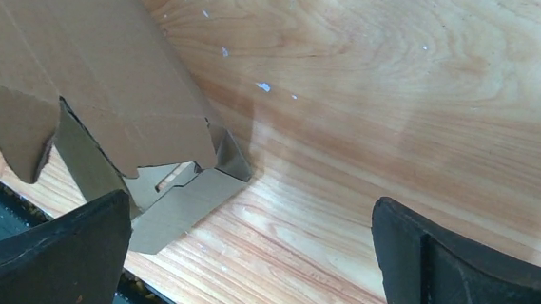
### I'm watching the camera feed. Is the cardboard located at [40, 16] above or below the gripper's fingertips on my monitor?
above

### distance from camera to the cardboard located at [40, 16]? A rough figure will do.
14 centimeters

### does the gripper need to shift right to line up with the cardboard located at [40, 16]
no

